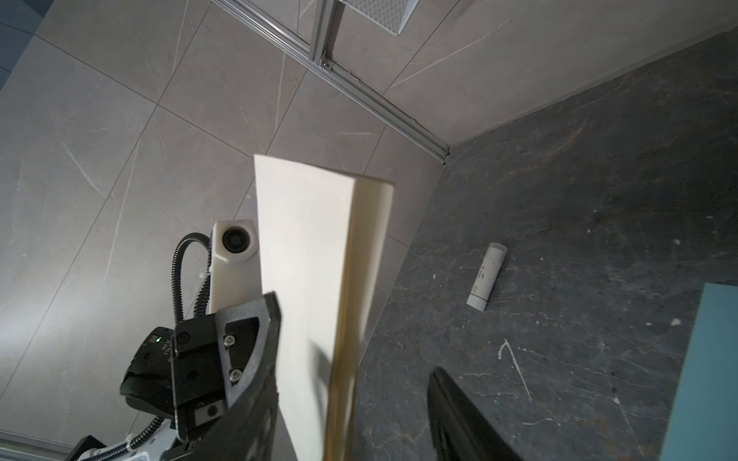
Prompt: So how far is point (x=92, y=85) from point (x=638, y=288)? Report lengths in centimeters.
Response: around 97.7 centimeters

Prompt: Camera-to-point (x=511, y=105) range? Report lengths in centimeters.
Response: around 51.8 centimeters

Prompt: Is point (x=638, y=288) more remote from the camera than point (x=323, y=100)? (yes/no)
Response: no

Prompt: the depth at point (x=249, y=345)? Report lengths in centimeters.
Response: around 17.5 centimeters

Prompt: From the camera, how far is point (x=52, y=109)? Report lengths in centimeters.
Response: around 55.9 centimeters

